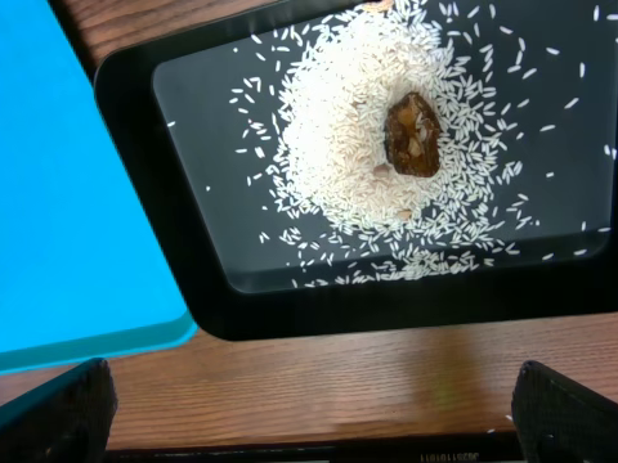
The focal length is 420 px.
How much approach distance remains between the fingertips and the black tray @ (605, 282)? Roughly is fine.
136 mm

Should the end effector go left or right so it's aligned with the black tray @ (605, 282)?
right

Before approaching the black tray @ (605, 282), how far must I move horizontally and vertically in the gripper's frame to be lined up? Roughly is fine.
right: 170 mm, then down: 56 mm

